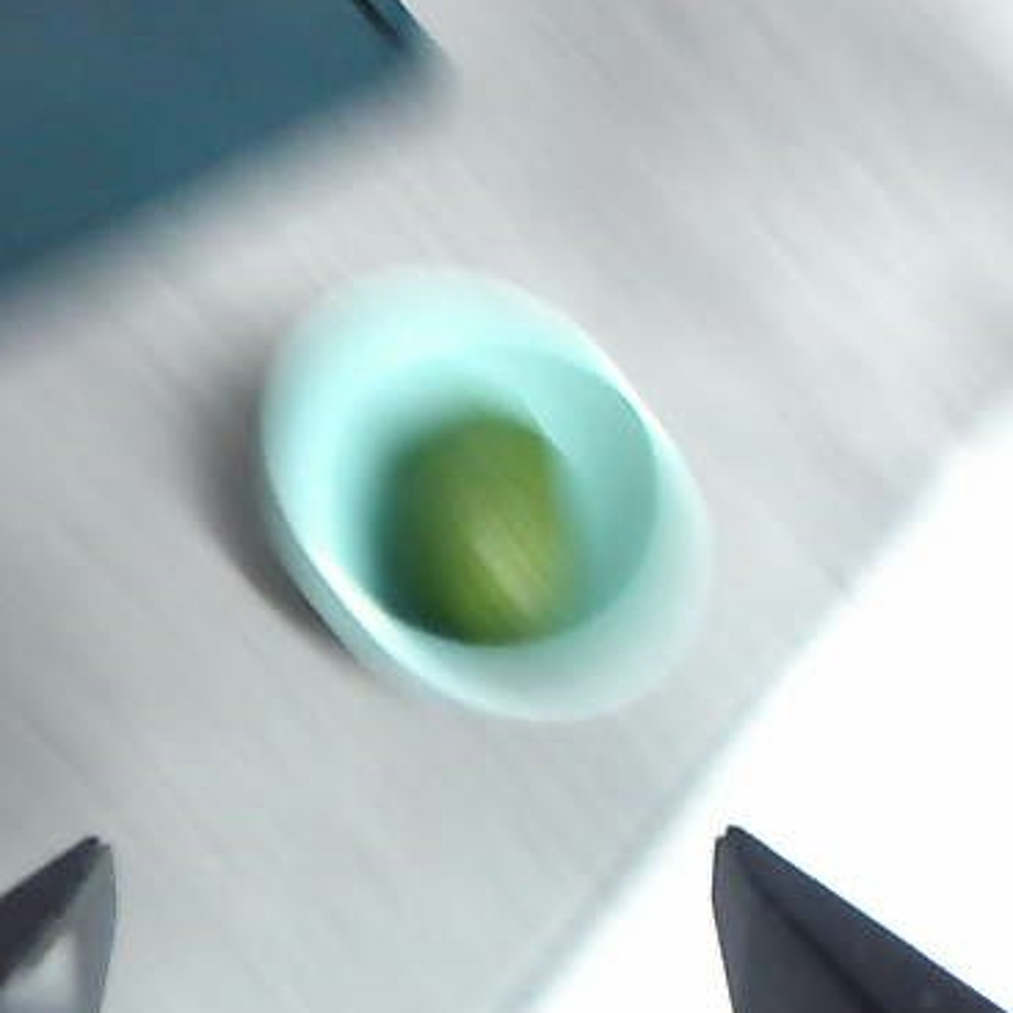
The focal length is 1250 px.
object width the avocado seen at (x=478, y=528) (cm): 5.6
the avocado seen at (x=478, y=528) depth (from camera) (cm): 34.3
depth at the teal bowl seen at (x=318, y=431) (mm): 364
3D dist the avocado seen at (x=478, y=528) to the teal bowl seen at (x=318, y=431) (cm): 5.8
